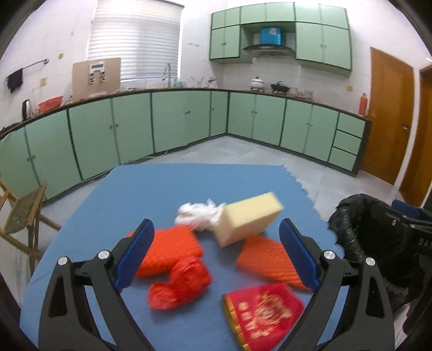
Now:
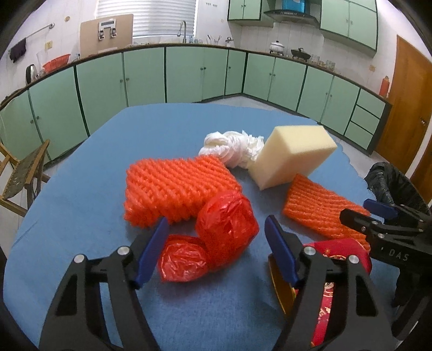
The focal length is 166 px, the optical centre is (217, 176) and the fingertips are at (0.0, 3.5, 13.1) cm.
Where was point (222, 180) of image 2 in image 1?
[188, 246]
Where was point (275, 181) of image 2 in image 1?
[232, 241]
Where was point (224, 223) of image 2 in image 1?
[182, 278]
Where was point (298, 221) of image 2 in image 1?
[248, 270]
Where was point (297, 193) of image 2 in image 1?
[247, 250]
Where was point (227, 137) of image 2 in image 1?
[194, 210]
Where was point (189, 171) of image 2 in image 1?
[165, 240]
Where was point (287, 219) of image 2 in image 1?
[239, 268]
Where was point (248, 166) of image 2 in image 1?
[212, 229]
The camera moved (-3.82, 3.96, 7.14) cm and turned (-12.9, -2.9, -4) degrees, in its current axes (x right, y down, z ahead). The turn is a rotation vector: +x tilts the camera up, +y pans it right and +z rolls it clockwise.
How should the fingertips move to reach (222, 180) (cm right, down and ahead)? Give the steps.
Match in image 1: (188, 246)
Lens distortion: too large to triangulate
Estimated depth ≈ 15.9 cm
Right of the camera = (x − centre x) × depth ÷ focal length = (222 − 217) × 15.9 ÷ 166 = 0.5 cm
Down from the camera = (y − centre y) × depth ÷ focal length = (180 − 176) × 15.9 ÷ 166 = 0.4 cm
Offset = (right, down, depth) − fingertips = (0.5, 0.4, 15.9) − (0.0, 3.5, 13.1) = (0.5, -3.1, 2.8) cm
Is that point where the fingertips would close? no
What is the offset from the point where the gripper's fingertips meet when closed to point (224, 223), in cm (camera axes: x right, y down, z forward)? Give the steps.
Match in image 1: (182, 278)
Lens distortion: too large to triangulate
Estimated depth ≈ 9.9 cm
Right of the camera = (x − centre x) × depth ÷ focal length = (224 − 217) × 9.9 ÷ 166 = 0.4 cm
Down from the camera = (y − centre y) × depth ÷ focal length = (223 − 176) × 9.9 ÷ 166 = 2.8 cm
Offset = (right, down, depth) − fingertips = (0.4, 2.8, 9.9) − (0.0, 3.5, 13.1) = (0.4, -0.7, -3.2) cm
Is that point where the fingertips would close? maybe
